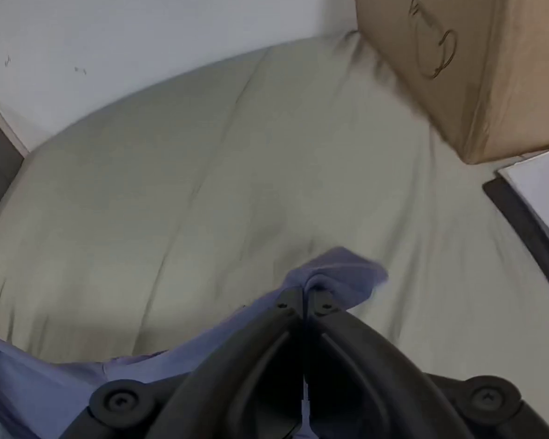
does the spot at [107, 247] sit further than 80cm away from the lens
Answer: no
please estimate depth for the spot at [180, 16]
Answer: It's roughly 57.8cm from the lens.
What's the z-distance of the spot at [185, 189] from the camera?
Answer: It's roughly 38.1cm from the lens.
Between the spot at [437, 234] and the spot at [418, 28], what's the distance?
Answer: That's roughly 31.5cm.
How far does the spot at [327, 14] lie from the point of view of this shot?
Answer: Estimated at 59.1cm.
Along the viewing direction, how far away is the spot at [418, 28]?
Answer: Maybe 28.9cm.
